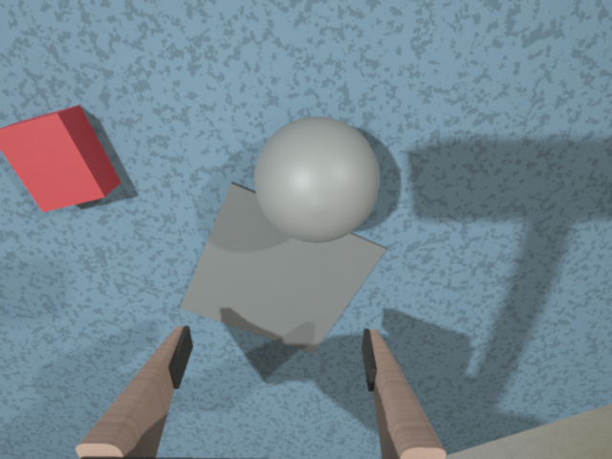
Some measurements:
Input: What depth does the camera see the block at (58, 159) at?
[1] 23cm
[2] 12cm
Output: [2] 12cm
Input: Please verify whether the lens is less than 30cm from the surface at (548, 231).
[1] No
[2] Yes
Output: [2] Yes
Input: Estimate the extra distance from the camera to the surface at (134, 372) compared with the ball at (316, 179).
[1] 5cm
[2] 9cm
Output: [2] 9cm
